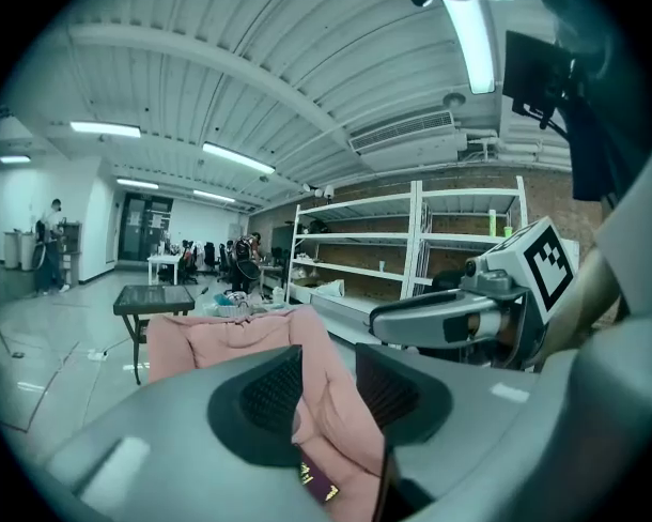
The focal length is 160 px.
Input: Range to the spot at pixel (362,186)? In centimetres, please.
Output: 272.0 cm.
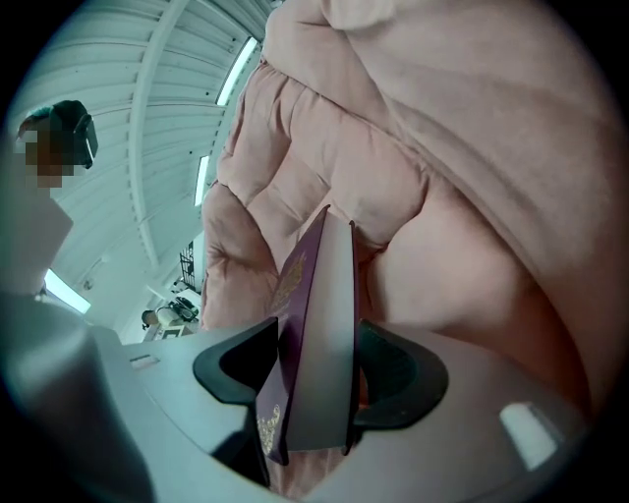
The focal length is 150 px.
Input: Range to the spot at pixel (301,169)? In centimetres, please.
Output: 26.9 cm.
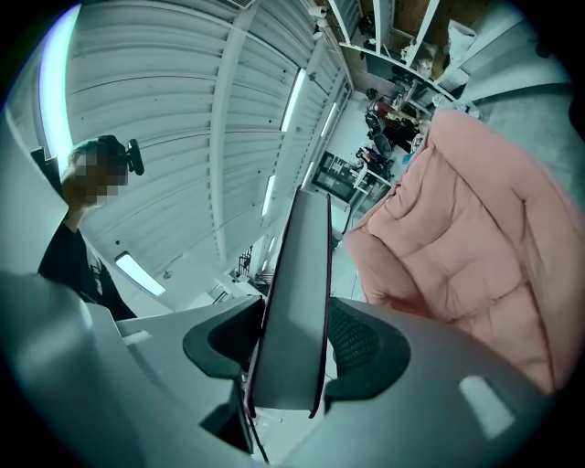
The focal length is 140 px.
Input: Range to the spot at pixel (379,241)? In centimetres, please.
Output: 50.0 cm.
